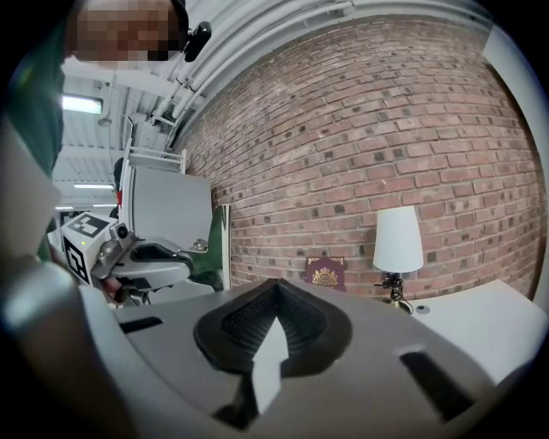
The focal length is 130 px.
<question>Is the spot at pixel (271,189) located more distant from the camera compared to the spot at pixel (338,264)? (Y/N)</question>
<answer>Y</answer>
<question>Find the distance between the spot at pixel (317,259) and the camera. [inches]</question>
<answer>19.8 inches</answer>
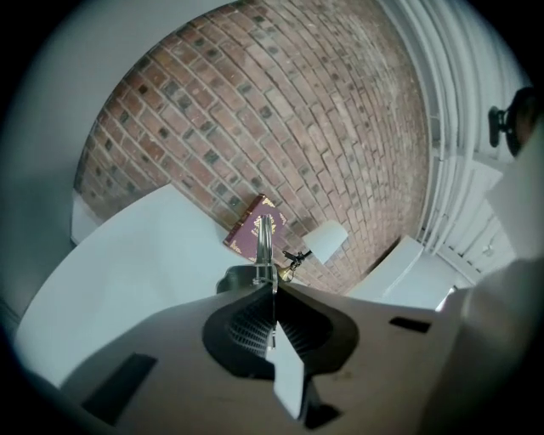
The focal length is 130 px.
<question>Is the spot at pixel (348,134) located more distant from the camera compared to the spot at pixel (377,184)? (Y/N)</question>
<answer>N</answer>
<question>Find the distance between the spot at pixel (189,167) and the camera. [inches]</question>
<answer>14.8 inches</answer>
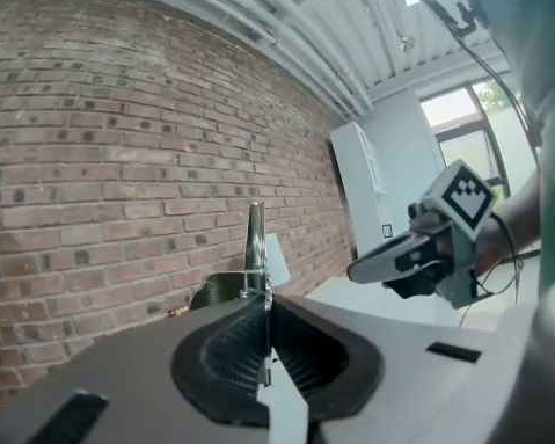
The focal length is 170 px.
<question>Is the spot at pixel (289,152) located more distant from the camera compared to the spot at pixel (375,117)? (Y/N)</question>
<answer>N</answer>
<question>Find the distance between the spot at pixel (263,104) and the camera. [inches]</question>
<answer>37.3 inches</answer>
